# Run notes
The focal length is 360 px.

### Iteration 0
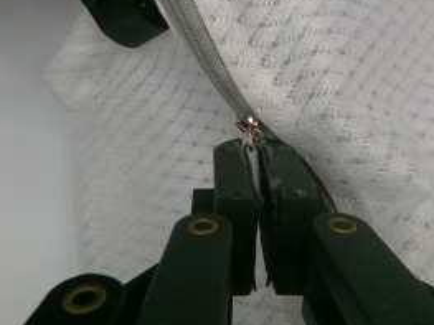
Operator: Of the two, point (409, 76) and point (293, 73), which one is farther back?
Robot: point (409, 76)

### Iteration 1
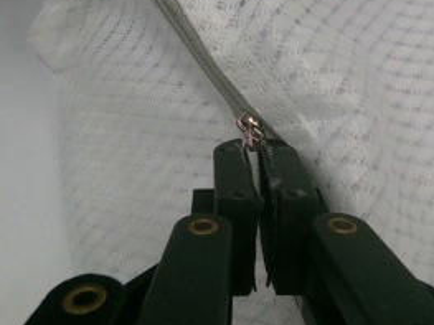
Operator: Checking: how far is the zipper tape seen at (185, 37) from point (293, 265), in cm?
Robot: approximately 6.8cm
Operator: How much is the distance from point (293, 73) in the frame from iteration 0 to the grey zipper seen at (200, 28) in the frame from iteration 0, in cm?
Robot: approximately 2.7cm
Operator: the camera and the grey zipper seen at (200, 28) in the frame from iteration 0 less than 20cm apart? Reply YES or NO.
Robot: YES
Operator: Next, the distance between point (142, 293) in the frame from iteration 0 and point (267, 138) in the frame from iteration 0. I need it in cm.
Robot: approximately 5.4cm
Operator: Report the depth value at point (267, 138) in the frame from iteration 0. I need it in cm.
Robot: approximately 10.0cm
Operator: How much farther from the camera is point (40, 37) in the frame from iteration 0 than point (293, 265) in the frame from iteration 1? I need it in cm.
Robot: 10.3cm
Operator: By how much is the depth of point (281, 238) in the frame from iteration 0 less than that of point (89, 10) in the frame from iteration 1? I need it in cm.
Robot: 8.1cm
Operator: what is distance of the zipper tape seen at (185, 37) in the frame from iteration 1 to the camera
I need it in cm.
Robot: approximately 10.3cm
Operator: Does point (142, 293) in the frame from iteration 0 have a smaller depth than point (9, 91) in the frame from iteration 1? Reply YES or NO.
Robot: YES
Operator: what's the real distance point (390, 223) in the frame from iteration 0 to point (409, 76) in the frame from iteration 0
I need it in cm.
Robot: approximately 6.0cm
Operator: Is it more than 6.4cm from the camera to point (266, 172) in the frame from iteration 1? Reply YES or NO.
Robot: YES
